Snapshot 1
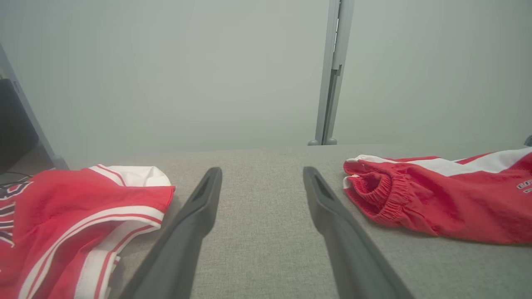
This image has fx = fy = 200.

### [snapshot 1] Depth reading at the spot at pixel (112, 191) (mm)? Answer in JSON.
{"result_mm": 207}

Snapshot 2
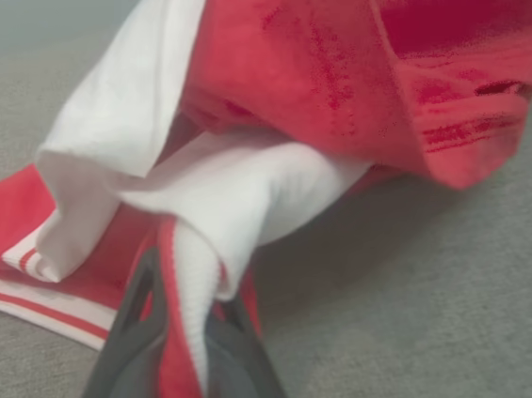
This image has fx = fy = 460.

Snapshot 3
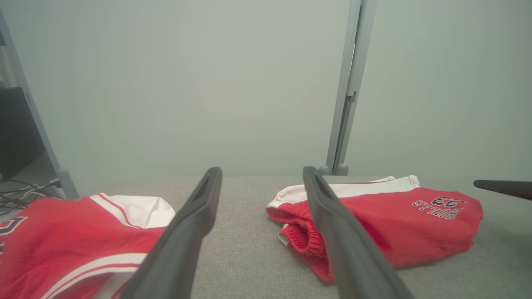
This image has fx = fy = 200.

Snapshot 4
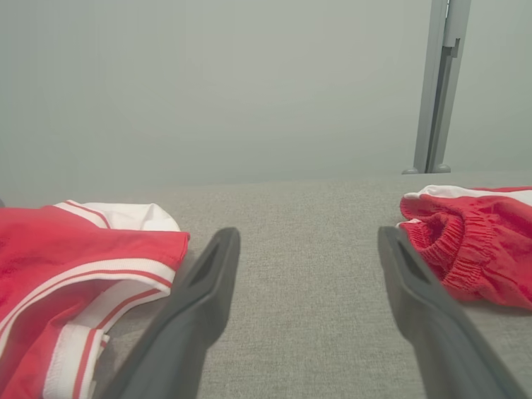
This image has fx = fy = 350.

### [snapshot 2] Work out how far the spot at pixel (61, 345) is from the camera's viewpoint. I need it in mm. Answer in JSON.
{"result_mm": 156}

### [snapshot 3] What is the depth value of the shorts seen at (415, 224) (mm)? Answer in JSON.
{"result_mm": 211}

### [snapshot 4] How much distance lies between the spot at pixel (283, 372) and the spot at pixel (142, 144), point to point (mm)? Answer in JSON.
{"result_mm": 664}

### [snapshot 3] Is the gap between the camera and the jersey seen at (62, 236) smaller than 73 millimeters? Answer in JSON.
{"result": false}

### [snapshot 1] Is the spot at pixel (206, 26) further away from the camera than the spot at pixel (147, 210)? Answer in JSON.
{"result": true}

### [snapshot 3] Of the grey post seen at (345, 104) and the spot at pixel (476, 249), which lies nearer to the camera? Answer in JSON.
{"result": "spot at pixel (476, 249)"}

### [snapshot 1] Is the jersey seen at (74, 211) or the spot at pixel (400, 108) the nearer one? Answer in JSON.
{"result": "jersey seen at (74, 211)"}

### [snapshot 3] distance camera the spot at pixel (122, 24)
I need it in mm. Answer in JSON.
{"result_mm": 534}

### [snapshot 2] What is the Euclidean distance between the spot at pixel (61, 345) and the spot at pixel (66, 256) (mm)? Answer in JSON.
{"result_mm": 40}

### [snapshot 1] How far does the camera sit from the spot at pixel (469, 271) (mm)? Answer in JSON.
{"result_mm": 184}

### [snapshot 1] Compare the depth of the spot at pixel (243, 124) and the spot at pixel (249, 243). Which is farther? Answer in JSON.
{"result": "spot at pixel (243, 124)"}

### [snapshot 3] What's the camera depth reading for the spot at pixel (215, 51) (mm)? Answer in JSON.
{"result_mm": 577}

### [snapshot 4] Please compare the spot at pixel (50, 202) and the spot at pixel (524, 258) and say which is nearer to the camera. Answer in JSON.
{"result": "spot at pixel (524, 258)"}

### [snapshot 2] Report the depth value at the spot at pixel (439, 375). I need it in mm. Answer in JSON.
{"result_mm": 148}

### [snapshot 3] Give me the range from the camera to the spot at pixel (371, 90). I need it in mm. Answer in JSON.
{"result_mm": 648}

